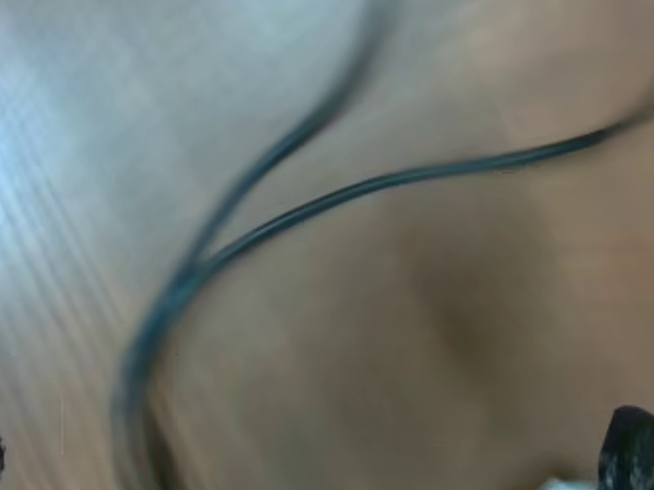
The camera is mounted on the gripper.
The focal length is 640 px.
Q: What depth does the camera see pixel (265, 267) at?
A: It's 7.6in away.
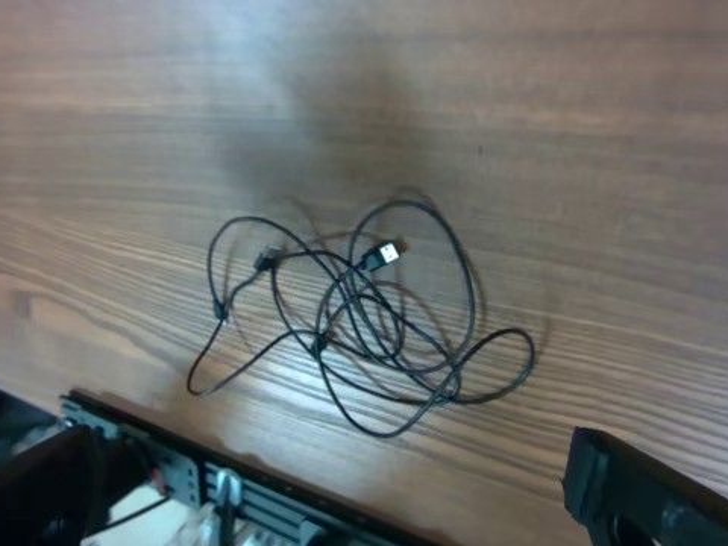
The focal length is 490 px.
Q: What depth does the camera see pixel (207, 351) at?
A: It's 19.4in away.
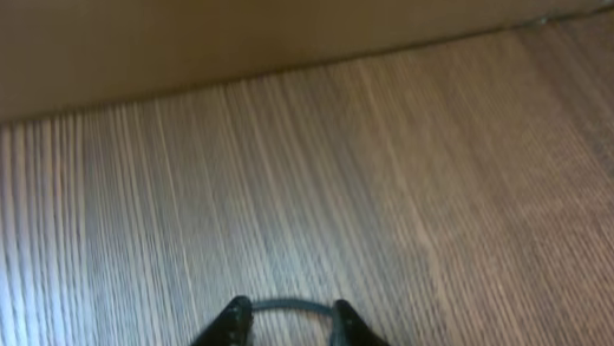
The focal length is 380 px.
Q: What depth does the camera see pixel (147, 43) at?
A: It's 6.2in away.
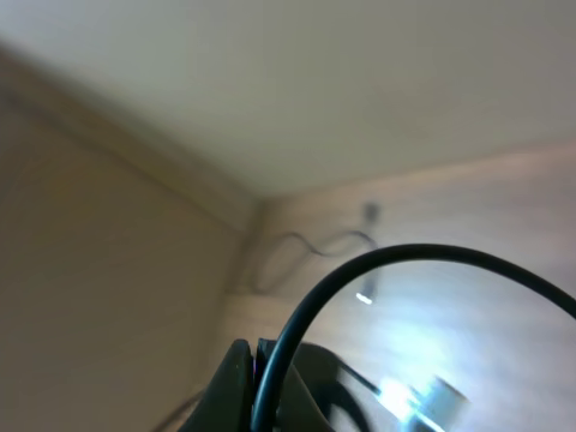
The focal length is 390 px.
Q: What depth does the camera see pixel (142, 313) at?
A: It's 33.9in away.
